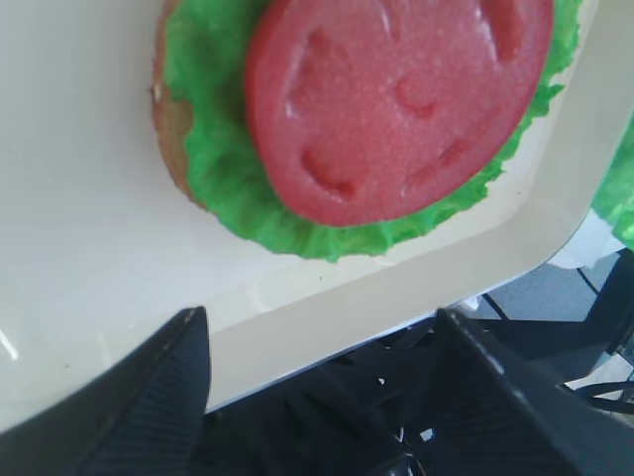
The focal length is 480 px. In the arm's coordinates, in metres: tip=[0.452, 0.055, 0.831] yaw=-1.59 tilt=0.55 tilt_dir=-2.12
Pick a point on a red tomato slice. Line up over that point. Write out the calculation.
Red tomato slice: at (381, 101)
Spot straight below the gripper: (275, 261)
Error right in the picture ~ 0.021 m
Error up in the picture ~ 0.050 m
Picture right, in the arm's axes = (cos(yaw), sin(yaw)) = (cos(-1.59), sin(-1.59)) = (-0.019, -1.000)
Picture up, in the arm's axes = (-sin(yaw), cos(yaw)) = (1.000, -0.019)
Move = error right * picture right + error up * picture up = 0.021 * (-0.019, -1.000) + 0.050 * (1.000, -0.019) = (0.050, -0.022) m
Goal = tip + move = (0.452, 0.055) + (0.050, -0.022) = (0.502, 0.033) m
Length of the move = sqrt(0.050**2 + (-0.022)**2) = 0.055 m
Lined up before moving (within 0.02 m)? 0.055 >= 0.02, so no
